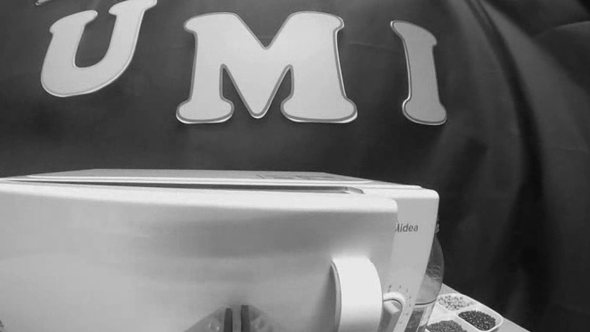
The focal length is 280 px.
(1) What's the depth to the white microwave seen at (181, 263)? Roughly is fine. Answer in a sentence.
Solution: The distance from the camera to the white microwave seen at (181, 263) is 5 inches.
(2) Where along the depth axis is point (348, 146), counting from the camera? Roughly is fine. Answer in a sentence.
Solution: In this image, the depth of point (348, 146) is roughly 22 inches.
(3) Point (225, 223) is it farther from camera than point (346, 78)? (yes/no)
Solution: No
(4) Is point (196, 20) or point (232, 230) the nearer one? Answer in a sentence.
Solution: In the depth comparison of point (196, 20) and point (232, 230), the closer one is point (232, 230).
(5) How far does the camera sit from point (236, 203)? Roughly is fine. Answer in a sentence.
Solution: Point (236, 203) appears at a camera distance of 5 inches.
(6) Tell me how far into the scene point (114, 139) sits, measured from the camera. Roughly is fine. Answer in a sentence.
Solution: The depth at point (114, 139) is 19 inches.
